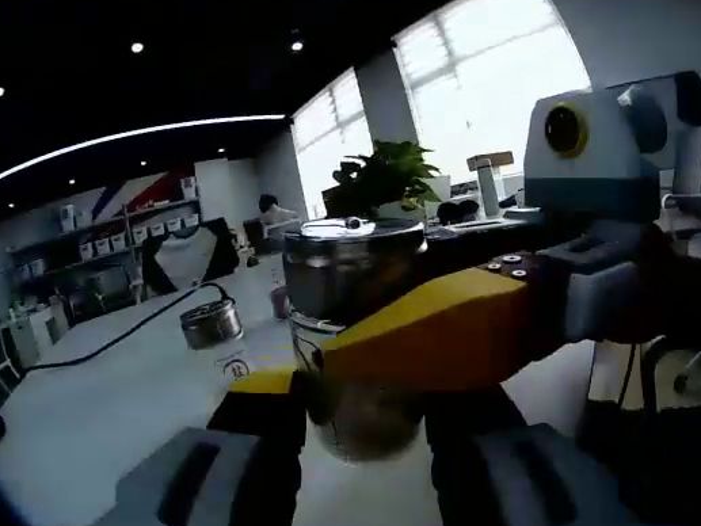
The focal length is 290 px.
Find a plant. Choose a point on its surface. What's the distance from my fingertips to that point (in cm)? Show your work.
Where the fingertips would meet: pixel (362, 350), depth: about 12.4 cm
Plant: pixel (387, 176), depth: about 98.6 cm
Forward = object depth - fingertip depth = 98.6 - 12.4 = 86.2 cm
Right of the fingertips: about 7.0 cm
Down from the fingertips: about -27.2 cm
Total distance = sqrt(forward^2 + right^2 + down^2) = sqrt(86.2^2 + 7.0^2 + (-27.2)^2) = 90.7 cm
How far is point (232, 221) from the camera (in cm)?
473.0
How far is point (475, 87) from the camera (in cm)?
211.0
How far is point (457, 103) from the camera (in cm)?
228.4
